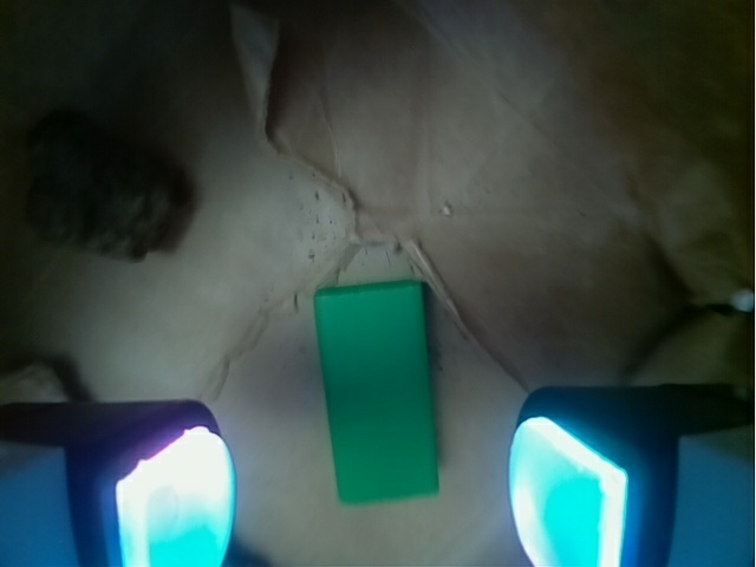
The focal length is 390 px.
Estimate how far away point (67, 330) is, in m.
0.116
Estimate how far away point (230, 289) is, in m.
0.117
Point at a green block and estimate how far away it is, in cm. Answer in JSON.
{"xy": [378, 393], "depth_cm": 10.5}
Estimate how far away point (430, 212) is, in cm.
11.1
